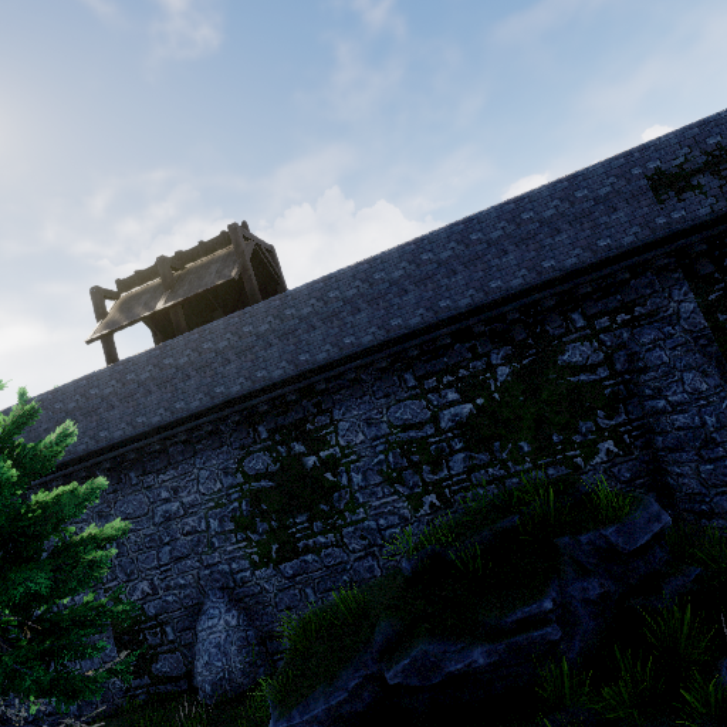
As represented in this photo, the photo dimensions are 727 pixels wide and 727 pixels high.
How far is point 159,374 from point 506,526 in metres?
11.6

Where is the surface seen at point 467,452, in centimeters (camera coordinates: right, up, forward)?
(297, -248, 1309)

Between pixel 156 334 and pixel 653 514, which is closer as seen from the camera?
pixel 653 514

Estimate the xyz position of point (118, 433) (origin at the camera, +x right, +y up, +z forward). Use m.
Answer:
(-8.11, -2.27, 15.50)

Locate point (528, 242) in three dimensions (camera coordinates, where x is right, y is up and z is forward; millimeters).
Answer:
(4594, 3394, 12280)

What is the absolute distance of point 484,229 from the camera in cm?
1259

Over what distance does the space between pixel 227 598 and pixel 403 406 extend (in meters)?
8.06

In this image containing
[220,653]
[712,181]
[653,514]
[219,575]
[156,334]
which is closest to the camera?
[653,514]

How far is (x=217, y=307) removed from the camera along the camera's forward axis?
739 inches

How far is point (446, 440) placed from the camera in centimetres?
1325

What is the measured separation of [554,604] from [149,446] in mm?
13198

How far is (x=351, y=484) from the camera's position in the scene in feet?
45.7

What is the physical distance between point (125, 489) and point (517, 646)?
13.6m

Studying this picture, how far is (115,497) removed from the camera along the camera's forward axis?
16044 millimetres

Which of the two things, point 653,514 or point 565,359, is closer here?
point 653,514

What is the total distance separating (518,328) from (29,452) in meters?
11.4

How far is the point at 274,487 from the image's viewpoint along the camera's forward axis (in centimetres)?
1457

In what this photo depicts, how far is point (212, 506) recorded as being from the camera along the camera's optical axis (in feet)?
49.5

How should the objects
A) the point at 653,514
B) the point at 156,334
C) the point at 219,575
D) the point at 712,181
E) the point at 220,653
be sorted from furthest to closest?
the point at 156,334 → the point at 219,575 → the point at 220,653 → the point at 712,181 → the point at 653,514

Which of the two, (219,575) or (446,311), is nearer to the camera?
(446,311)

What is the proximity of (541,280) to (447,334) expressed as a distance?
9.62 ft

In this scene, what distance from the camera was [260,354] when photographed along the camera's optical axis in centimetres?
1426

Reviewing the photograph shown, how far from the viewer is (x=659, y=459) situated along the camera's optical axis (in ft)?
38.4
